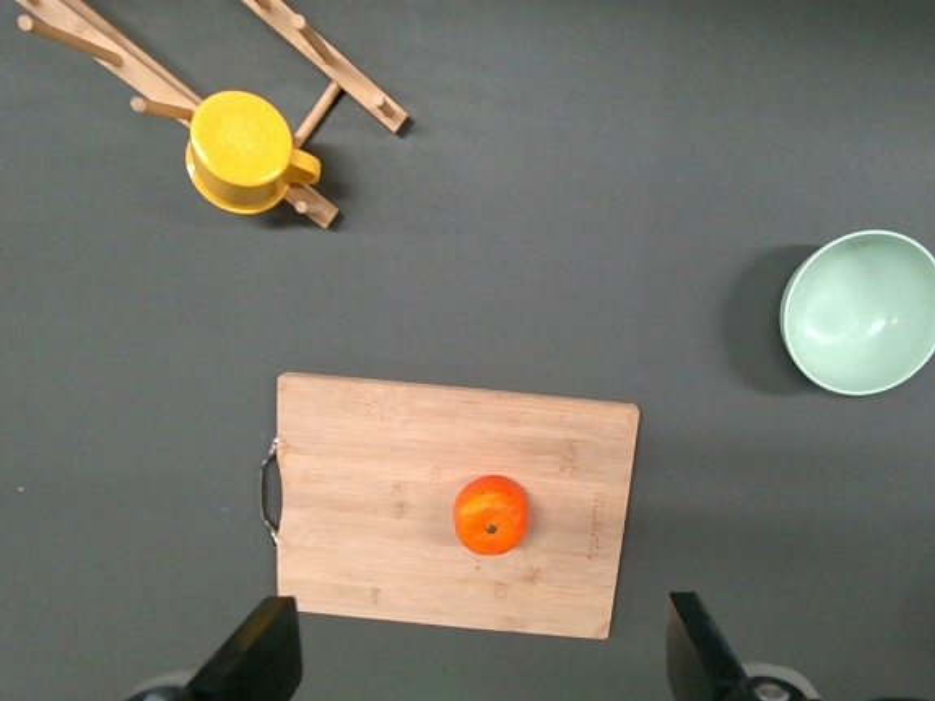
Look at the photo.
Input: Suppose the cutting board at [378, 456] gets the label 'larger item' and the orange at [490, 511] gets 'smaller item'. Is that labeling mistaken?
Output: no
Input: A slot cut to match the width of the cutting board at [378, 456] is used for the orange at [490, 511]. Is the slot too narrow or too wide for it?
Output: too wide
